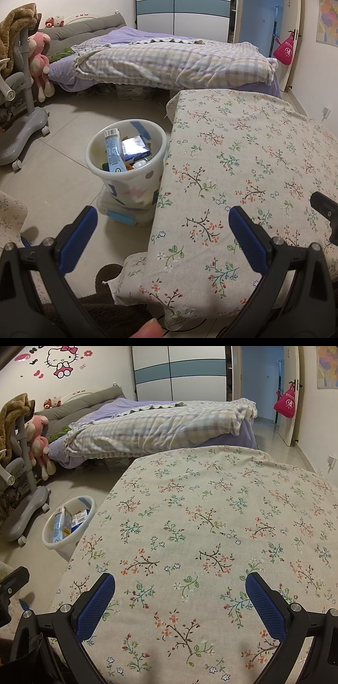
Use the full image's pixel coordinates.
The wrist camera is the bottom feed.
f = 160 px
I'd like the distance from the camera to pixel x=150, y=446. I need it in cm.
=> Around 65.2 cm
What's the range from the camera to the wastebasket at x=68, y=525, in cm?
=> Around 37.7 cm
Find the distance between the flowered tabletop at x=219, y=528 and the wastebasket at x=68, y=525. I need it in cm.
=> Around 38.0 cm
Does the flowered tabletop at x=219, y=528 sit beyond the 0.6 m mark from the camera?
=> No
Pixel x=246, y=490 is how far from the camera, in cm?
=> Around 32.8 cm
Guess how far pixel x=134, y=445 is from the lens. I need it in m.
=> Around 0.696 m
